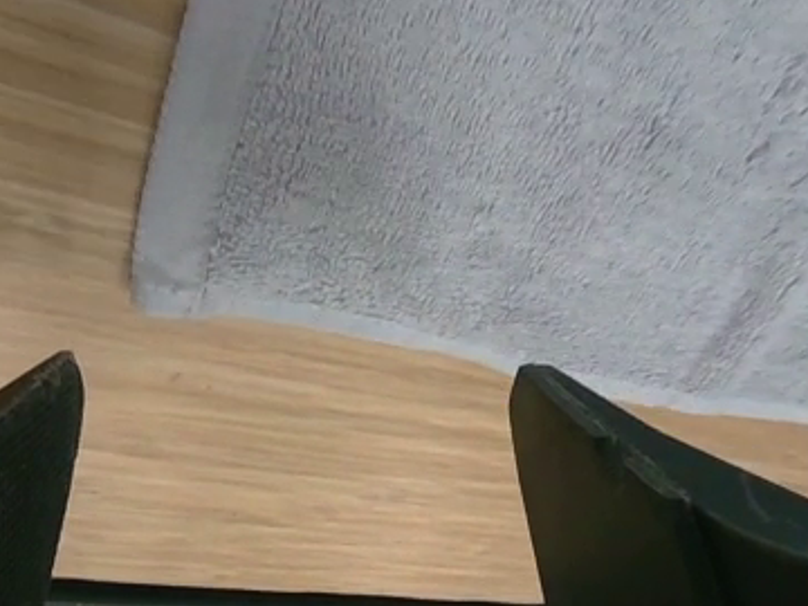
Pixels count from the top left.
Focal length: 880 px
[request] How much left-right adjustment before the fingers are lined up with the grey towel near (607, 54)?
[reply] Right by 6.2 cm.
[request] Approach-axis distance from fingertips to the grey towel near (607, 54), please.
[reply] 6.8 cm.
